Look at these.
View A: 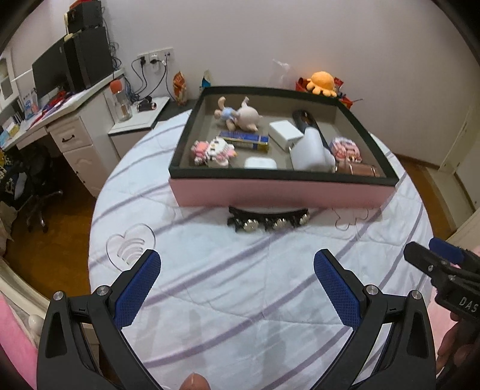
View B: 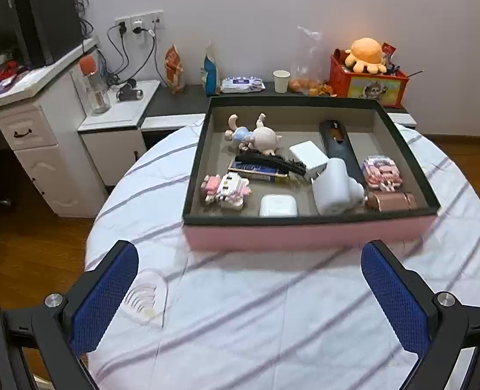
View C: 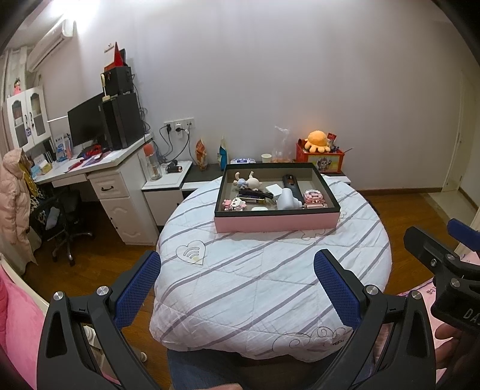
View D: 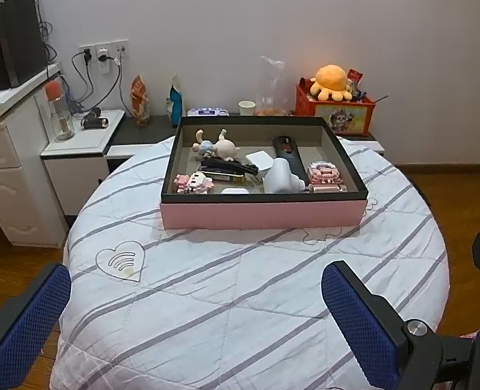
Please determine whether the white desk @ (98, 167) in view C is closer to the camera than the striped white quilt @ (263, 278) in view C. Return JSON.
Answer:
{"result": false}
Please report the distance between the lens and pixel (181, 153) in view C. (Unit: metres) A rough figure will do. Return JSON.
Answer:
{"result_m": 1.42}
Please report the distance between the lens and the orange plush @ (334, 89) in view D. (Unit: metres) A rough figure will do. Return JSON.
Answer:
{"result_m": 1.20}
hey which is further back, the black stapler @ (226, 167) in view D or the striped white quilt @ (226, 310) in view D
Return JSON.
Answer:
{"result": "black stapler"}
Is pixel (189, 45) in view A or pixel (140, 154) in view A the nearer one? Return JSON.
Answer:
{"result": "pixel (140, 154) in view A"}
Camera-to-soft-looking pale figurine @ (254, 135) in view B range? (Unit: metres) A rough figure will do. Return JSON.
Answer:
{"result_m": 0.36}
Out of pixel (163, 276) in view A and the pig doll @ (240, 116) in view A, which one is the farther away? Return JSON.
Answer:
{"result": "pig doll @ (240, 116) in view A"}
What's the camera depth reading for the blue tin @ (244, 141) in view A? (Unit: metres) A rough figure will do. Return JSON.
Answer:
{"result_m": 0.26}
